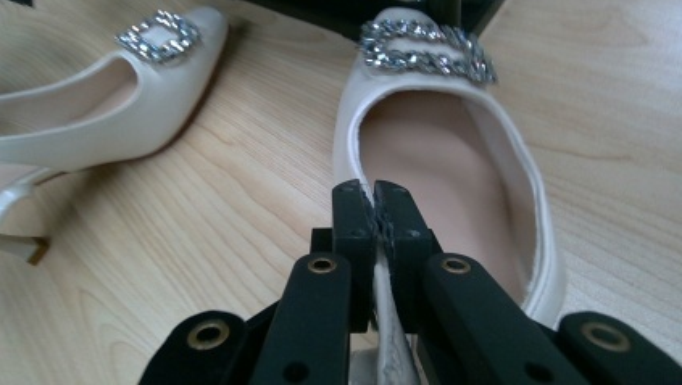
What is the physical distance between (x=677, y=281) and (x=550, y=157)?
6.5 centimetres

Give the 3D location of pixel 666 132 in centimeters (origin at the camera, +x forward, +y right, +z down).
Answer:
(15.1, 14.0, -2.6)

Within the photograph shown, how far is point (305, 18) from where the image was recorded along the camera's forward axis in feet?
0.79

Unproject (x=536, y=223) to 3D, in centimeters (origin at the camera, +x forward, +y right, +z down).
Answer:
(13.5, 7.5, 1.2)

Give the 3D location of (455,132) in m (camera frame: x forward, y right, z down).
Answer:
(0.172, 0.056, -0.029)

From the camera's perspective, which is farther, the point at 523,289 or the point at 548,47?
the point at 548,47

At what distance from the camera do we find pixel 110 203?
233 mm

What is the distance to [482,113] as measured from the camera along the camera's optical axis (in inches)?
6.47

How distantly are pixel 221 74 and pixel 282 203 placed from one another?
118 mm

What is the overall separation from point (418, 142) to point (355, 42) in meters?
0.09

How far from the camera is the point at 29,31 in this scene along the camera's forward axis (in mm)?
365

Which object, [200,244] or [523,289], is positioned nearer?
[523,289]

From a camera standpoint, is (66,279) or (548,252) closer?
(548,252)

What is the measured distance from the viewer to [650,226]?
0.459ft

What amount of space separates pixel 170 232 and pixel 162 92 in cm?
8.5

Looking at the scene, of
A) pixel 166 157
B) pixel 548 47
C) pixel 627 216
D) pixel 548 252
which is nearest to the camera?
pixel 548 252

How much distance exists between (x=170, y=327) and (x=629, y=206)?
22.5 cm

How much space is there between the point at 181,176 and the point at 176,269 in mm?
61

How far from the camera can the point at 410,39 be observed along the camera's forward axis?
142 mm

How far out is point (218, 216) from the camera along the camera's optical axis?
20.3cm

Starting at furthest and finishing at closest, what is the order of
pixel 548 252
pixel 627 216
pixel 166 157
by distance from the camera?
1. pixel 166 157
2. pixel 627 216
3. pixel 548 252

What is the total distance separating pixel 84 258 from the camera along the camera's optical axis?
22.2cm

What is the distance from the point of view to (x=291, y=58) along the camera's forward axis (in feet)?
0.77
